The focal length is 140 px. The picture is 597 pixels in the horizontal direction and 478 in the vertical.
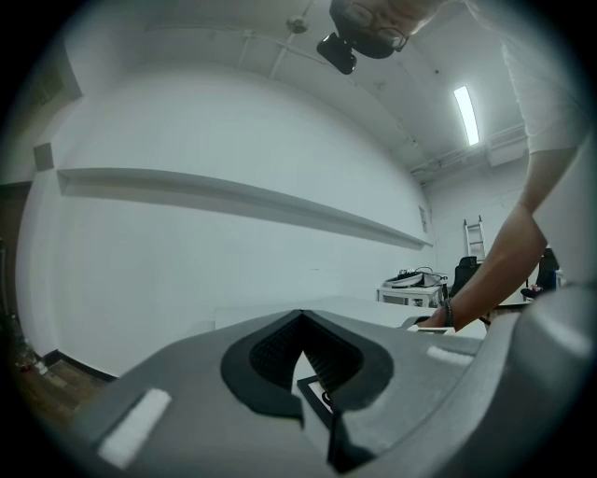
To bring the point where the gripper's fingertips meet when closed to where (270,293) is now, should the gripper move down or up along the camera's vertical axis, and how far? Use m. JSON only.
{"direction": "down", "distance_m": 0.295}

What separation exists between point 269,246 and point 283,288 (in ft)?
0.945

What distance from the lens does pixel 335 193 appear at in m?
1.087

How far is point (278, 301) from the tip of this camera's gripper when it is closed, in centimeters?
84.4

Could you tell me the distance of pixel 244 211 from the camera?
864 mm

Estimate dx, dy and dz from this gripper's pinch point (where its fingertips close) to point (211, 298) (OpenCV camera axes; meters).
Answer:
(-0.508, 0.283, 0.574)

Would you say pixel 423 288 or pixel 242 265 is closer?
pixel 242 265

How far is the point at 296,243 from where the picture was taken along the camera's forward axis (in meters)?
1.002

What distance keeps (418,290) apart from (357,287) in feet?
1.863

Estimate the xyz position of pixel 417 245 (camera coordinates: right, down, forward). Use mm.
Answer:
(2201, 115, 2174)

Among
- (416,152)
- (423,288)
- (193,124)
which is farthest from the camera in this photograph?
(416,152)

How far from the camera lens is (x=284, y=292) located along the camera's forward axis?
2.935 feet

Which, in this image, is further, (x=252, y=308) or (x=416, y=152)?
(x=416, y=152)

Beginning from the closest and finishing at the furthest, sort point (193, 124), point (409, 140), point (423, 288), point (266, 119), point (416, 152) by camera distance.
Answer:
point (193, 124), point (266, 119), point (423, 288), point (409, 140), point (416, 152)

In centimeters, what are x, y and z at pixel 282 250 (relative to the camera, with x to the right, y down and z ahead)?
(-11.8, 8.0, 94.1)

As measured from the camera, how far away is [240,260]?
0.802 metres

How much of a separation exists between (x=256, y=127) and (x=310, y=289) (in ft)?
4.157

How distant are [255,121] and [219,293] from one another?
47.71 inches

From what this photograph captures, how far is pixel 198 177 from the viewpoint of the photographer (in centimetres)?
64.8

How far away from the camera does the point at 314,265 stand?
1.045 meters

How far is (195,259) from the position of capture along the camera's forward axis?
2.239 feet

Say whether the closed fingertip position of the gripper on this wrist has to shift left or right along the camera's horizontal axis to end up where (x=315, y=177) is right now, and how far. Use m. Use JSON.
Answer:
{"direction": "right", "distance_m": 0.115}

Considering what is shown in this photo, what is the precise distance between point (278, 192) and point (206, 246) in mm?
536

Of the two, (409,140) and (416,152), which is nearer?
(409,140)

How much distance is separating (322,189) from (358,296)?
101.8 centimetres

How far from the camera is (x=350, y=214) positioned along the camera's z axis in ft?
3.747

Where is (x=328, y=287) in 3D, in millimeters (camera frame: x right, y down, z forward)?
(232, 385, 1074)
